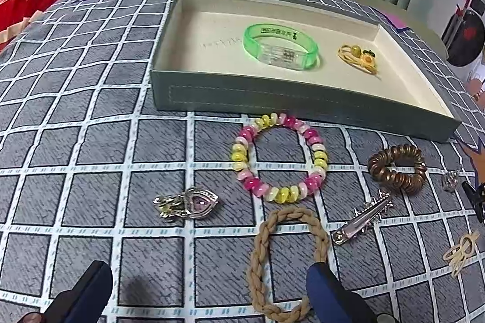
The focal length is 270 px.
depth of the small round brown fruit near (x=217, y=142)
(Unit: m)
small round brown fruit not found

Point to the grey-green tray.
(x=292, y=96)

